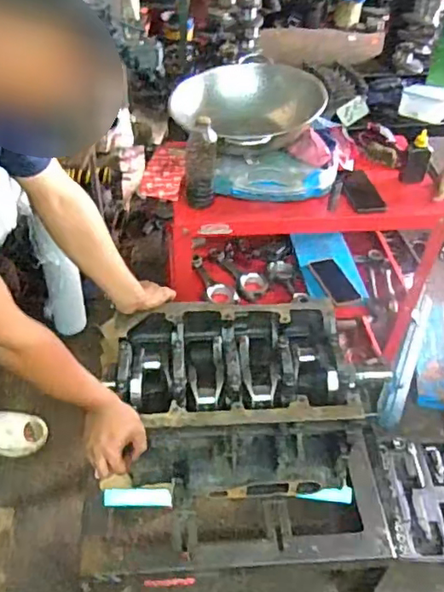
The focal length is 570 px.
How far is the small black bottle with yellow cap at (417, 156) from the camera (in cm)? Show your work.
Endpoints: (425, 129), (409, 184)
Real size: about 13.7 cm
Size in the image = sqrt((425 - 409)^2 + (184 - 129)^2) = 57 px
Depth = focal length * real size / size in the image = 570 * 13.7 / 57 = 137.0 cm
